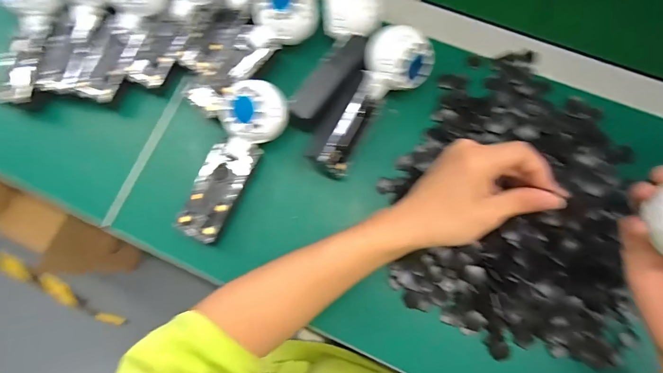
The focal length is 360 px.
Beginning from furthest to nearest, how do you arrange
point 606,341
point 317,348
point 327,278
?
point 317,348 > point 606,341 > point 327,278

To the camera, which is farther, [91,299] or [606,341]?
[91,299]

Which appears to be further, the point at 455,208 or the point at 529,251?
the point at 529,251

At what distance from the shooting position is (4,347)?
1315mm

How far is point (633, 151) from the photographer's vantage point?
14.55 inches

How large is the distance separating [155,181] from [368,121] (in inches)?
9.84

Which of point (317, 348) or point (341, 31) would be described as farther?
point (317, 348)

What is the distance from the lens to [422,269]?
0.360 metres

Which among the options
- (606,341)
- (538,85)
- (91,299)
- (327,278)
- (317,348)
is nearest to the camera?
(327,278)

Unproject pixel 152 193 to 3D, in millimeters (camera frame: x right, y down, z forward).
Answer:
(-202, 8, 410)

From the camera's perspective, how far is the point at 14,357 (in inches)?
52.50

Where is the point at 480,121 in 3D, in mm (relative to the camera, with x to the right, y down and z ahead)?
(158, -69, 386)

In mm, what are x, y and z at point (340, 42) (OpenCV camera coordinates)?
(9, -150, 379)

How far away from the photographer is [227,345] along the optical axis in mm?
307

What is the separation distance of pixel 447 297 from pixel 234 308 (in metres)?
0.201

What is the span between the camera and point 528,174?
0.292m

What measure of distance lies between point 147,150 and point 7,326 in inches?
56.55

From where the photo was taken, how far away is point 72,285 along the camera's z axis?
3.581 feet

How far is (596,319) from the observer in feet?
1.116

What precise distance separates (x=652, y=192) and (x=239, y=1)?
1.420 feet

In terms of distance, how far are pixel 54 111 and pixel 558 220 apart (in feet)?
1.900

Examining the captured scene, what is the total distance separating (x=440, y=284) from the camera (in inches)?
14.09

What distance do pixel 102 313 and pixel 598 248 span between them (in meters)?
1.257
